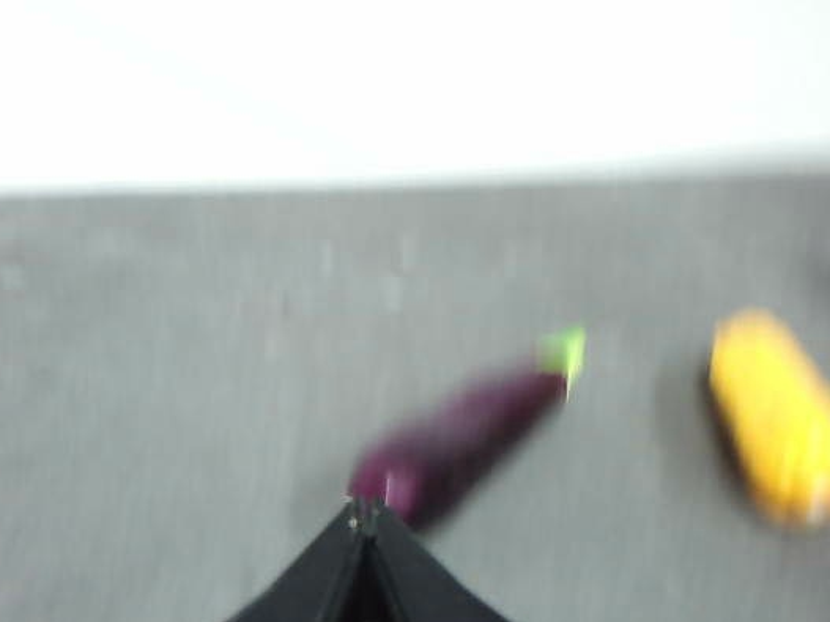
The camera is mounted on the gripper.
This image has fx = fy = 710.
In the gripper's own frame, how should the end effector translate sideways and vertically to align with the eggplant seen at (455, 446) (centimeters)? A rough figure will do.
right: 4 centimeters, down: 7 centimeters

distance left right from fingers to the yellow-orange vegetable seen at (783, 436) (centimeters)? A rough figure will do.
right: 18 centimeters

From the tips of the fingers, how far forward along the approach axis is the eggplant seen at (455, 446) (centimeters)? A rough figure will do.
17 centimeters

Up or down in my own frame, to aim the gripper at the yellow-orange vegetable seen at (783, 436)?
down

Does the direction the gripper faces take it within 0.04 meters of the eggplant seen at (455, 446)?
nope

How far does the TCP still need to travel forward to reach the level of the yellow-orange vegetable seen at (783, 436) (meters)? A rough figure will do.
0.17 meters

